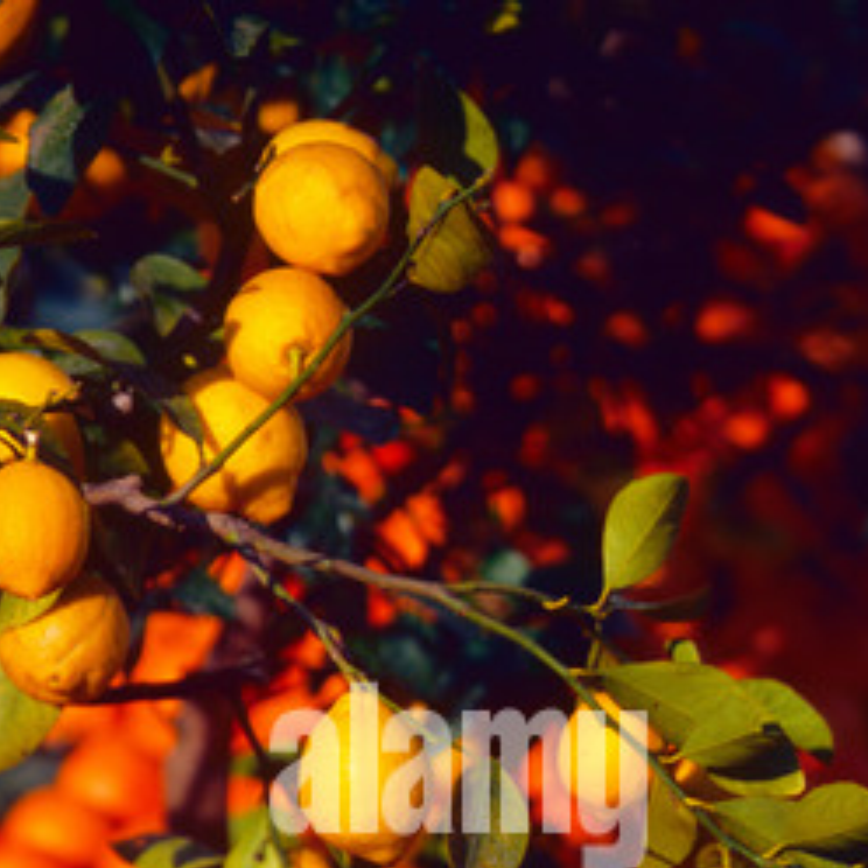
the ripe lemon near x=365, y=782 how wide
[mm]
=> ~69 mm
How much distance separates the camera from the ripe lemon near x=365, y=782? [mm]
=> ~1182 mm
